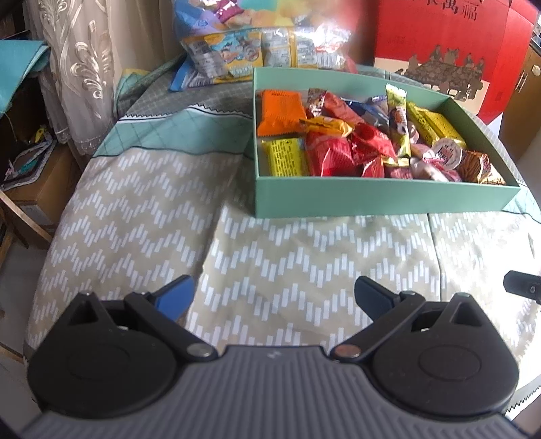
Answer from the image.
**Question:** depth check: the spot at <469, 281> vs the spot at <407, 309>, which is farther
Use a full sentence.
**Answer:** Checking the spot at <469, 281> against the spot at <407, 309>, the farther from the camera turns out to be the spot at <469, 281>.

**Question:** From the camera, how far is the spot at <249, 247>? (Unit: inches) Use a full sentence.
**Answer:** In this image, the depth of the spot at <249, 247> is roughly 9.1 inches.

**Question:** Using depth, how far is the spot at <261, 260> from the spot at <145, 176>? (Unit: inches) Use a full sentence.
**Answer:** The real-world distance between the spot at <261, 260> and the spot at <145, 176> is approximately 6.9 inches.

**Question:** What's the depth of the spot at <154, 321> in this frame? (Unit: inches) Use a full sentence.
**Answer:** The range from the camera to the spot at <154, 321> is 2.8 inches.

